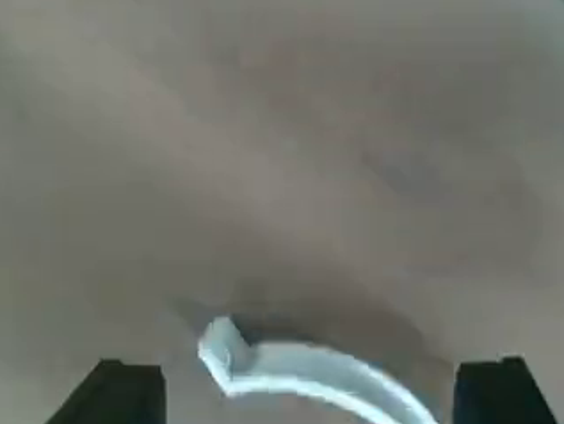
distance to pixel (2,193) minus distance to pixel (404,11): 7 cm
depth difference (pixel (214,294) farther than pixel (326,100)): 5 cm
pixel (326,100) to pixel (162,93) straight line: 6 cm
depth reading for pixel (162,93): 24 cm
